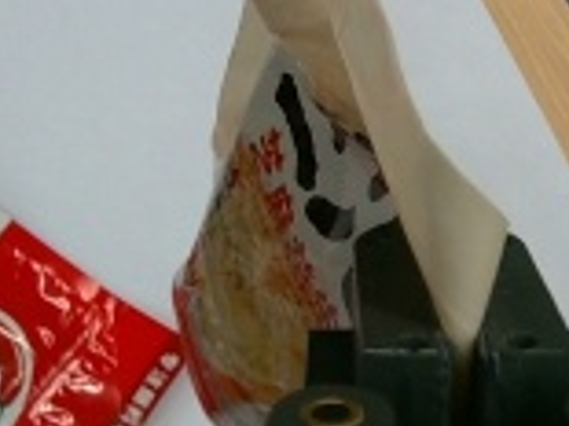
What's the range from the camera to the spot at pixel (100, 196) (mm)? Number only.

380

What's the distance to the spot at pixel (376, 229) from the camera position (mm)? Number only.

109

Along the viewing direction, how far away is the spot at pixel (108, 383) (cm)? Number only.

34.1

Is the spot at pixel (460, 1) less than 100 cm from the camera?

Yes

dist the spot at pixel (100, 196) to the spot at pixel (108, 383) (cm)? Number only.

8.9

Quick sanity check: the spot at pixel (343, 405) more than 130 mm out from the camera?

No

